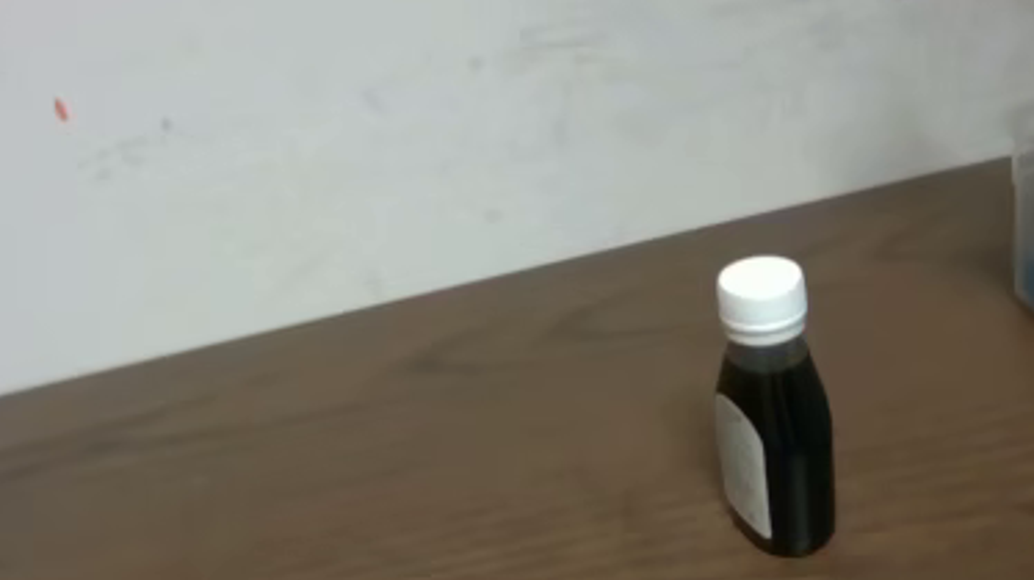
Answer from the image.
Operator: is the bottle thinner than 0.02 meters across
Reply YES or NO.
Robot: NO.
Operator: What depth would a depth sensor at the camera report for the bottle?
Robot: 0.313 meters, roughly.
